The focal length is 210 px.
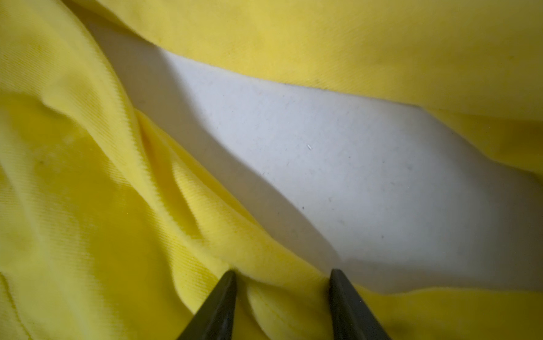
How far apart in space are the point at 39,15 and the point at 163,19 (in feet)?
0.212

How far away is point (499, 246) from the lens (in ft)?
0.279

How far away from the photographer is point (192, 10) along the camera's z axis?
10.9cm

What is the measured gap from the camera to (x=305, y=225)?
3.92 inches

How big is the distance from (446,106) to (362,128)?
0.035 metres

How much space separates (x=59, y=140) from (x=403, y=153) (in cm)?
17.4

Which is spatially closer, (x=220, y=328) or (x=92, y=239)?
(x=220, y=328)

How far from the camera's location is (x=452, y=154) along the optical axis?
9.1cm

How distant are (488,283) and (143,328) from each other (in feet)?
0.496

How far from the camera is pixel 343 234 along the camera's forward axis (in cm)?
9.7

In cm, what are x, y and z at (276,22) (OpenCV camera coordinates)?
(0.3, -6.6, 9.8)

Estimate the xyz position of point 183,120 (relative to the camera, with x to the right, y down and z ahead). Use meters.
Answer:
(-0.047, -0.025, 0.113)

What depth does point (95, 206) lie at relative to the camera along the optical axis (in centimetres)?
10.5

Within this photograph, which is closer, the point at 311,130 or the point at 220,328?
the point at 220,328

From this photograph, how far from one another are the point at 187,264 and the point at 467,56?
15.1cm

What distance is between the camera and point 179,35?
11.3 centimetres

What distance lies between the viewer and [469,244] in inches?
3.44

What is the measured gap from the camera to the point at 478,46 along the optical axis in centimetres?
7.9

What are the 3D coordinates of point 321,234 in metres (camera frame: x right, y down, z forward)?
(0.025, 0.029, 0.098)

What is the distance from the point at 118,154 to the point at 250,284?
0.084 m

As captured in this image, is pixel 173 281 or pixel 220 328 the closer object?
pixel 220 328
